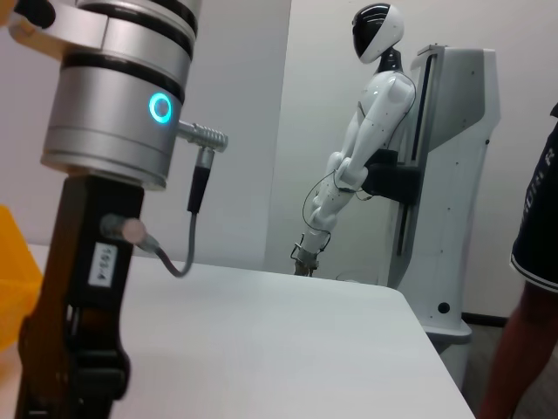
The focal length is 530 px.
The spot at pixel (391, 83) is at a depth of 6.0 feet.
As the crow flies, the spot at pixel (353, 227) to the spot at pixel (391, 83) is 3.3 feet.
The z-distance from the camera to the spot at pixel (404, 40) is 8.4 feet.
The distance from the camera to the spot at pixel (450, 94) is 6.4 feet.
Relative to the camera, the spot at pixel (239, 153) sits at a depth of 2.5 feet.
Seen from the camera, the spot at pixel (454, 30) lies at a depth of 8.4 feet.
